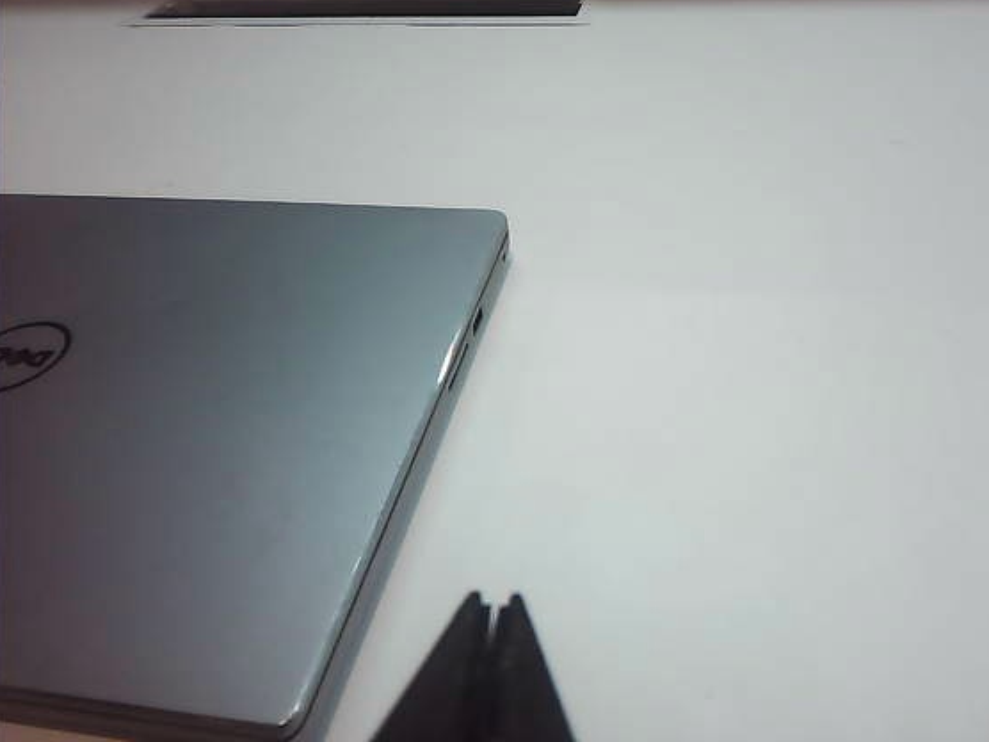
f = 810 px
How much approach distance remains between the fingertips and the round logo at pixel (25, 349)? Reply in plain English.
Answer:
The remaining forward travel before the fingers are even with the round logo at pixel (25, 349) is 17.6 centimeters.
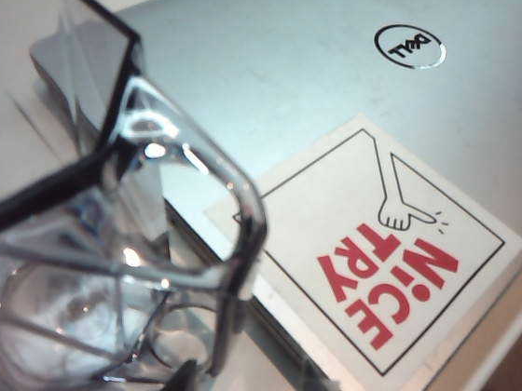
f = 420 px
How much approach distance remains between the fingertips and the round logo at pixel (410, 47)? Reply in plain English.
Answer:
The remaining forward travel before the fingers are even with the round logo at pixel (410, 47) is 18.6 centimeters.
